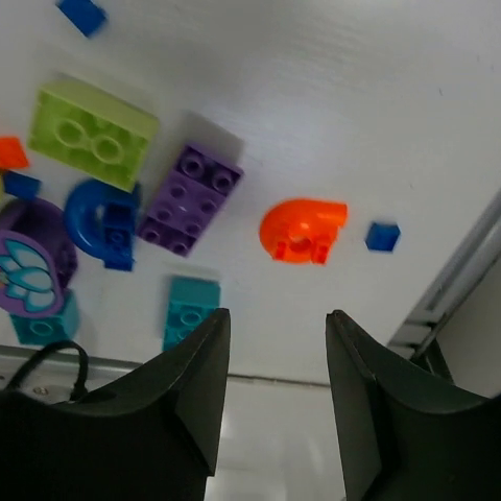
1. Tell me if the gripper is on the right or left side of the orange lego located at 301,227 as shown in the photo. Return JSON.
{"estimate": "left"}
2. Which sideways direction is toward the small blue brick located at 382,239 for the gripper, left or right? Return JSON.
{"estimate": "right"}
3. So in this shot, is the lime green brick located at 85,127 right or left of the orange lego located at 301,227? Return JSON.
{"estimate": "left"}
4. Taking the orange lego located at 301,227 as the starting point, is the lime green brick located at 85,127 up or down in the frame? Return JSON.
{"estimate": "up"}
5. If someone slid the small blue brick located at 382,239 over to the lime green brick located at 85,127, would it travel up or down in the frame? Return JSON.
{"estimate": "up"}
